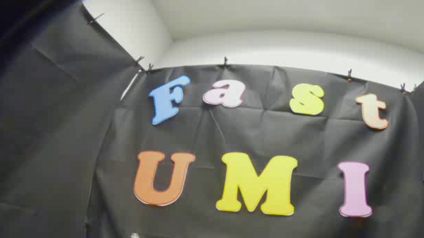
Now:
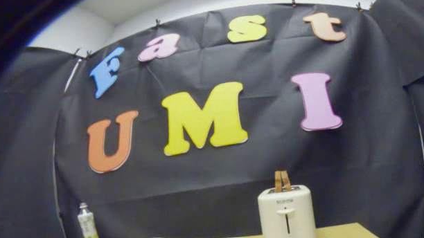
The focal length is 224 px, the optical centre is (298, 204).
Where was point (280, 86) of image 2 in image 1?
[328, 169]
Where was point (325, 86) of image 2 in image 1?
[364, 177]
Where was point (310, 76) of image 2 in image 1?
[353, 165]
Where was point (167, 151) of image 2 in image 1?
[219, 205]
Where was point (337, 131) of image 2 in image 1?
[366, 218]
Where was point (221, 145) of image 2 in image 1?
[269, 213]
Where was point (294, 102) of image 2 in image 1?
[337, 187]
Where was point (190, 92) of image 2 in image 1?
[249, 155]
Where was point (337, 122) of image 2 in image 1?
[368, 211]
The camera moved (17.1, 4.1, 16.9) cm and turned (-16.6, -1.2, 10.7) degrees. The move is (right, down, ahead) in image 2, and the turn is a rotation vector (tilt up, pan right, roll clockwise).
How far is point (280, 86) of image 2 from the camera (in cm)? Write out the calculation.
Match in image 1: (328, 169)
Lens distortion: too large to triangulate
Depth by eye ≈ 77.6 cm
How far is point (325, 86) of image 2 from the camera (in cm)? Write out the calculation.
Match in image 1: (364, 177)
Lens distortion: too large to triangulate
Depth by eye ≈ 78.6 cm
